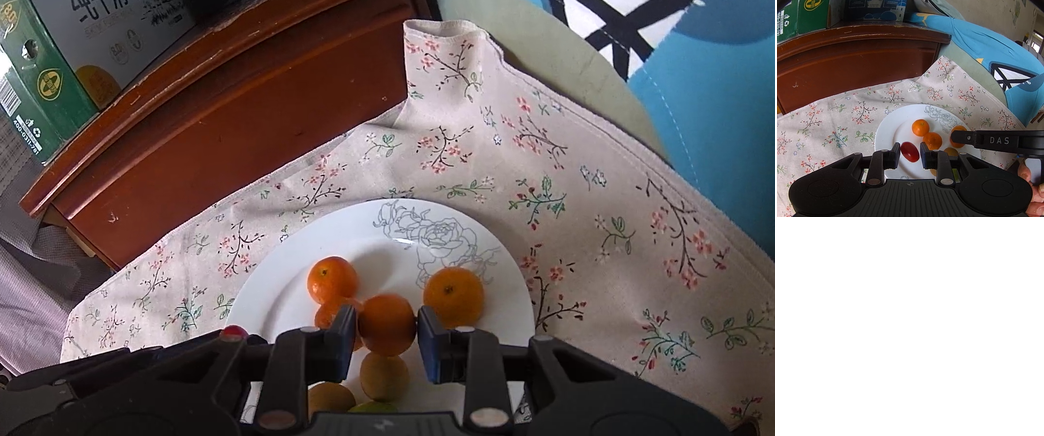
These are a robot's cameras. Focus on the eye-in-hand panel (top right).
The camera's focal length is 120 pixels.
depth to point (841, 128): 21 cm
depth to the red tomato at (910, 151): 14 cm
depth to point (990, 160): 22 cm
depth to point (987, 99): 25 cm
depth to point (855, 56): 22 cm
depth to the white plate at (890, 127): 23 cm
